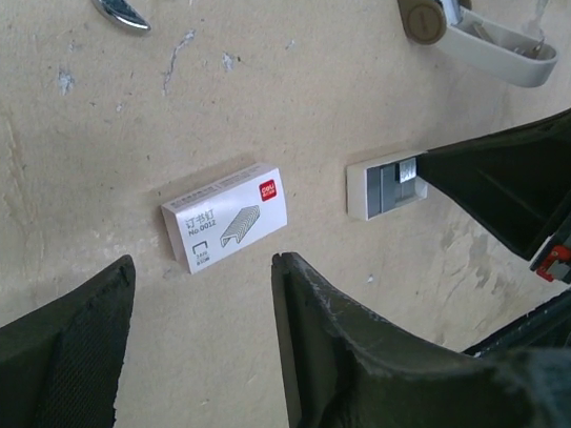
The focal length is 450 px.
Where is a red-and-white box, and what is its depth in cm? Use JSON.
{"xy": [224, 217], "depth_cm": 19.5}
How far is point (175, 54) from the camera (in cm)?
18.8
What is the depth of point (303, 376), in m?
0.12
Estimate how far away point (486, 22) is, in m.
0.24
